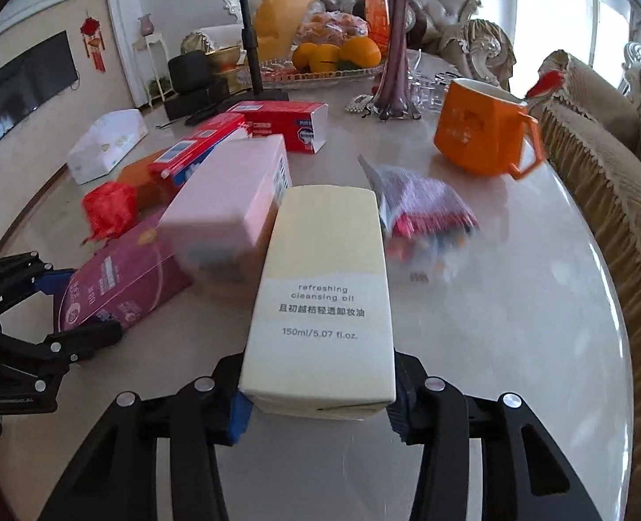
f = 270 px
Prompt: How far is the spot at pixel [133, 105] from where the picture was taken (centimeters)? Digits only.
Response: 243.7

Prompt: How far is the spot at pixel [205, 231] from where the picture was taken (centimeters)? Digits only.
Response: 10.6

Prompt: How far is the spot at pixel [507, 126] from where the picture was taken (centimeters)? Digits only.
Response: 16.7

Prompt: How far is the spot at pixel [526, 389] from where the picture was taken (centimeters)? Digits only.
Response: 10.1

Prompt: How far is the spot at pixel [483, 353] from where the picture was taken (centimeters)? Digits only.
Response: 12.0

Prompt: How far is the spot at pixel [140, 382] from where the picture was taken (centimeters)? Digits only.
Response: 11.9

